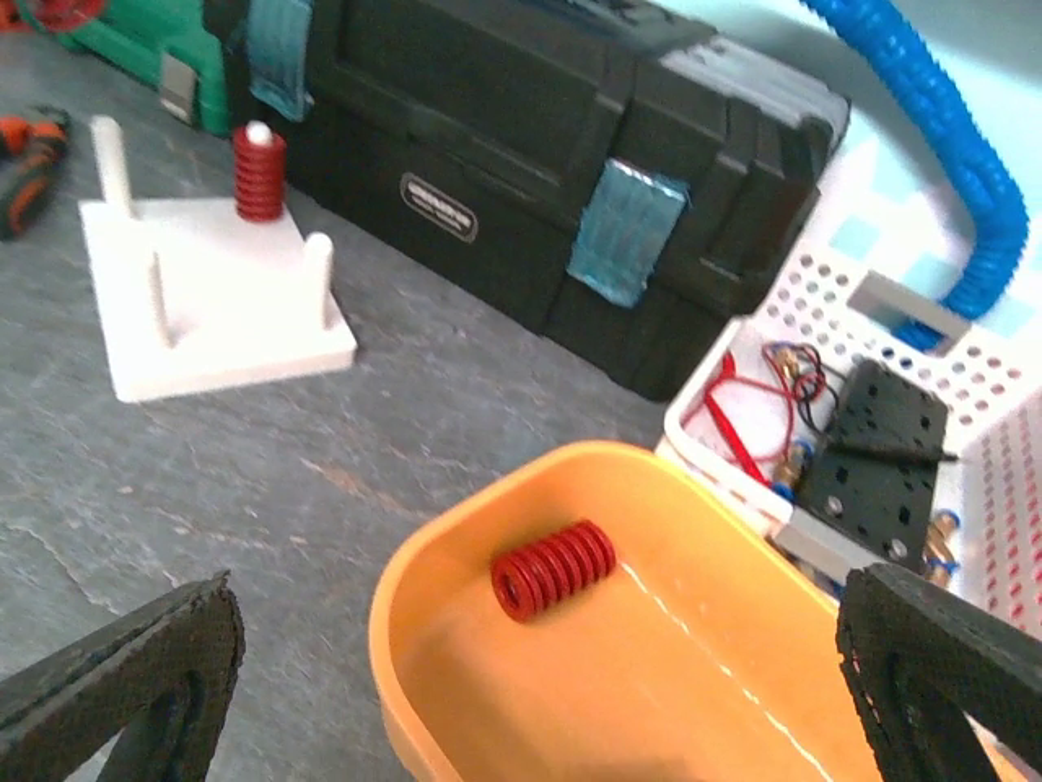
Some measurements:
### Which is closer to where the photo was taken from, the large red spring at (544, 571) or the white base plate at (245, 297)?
That would be the large red spring.

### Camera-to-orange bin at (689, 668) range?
28.2 centimetres or so.

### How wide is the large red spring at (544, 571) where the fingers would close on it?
Probably around 2.7 centimetres.

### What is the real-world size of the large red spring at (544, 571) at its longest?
It comes to about 5.6 centimetres.

